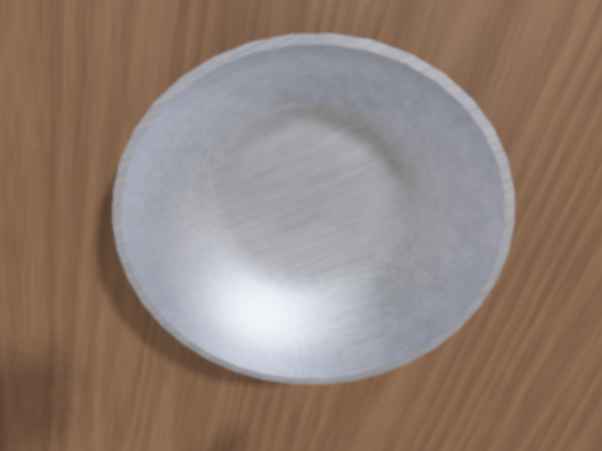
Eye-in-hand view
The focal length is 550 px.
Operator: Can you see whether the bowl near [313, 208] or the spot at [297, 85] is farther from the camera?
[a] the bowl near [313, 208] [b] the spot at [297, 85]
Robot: a
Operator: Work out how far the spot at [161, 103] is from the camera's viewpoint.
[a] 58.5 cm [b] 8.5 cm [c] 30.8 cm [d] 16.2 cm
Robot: d
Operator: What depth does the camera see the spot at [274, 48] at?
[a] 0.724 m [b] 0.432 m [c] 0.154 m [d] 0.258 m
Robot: c
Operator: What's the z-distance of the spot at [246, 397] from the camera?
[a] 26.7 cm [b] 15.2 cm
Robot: a
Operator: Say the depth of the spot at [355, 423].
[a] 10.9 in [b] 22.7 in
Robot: a
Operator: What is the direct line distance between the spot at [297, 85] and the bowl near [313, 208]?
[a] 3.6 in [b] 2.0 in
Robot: b
